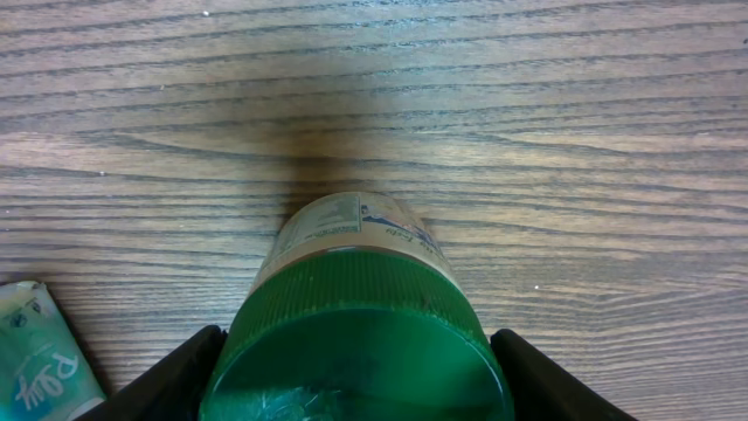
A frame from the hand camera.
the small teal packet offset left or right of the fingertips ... 0.12 meters left
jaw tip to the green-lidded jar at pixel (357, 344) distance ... 0.02 meters
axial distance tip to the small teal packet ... 0.02 meters
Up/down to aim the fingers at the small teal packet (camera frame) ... Down
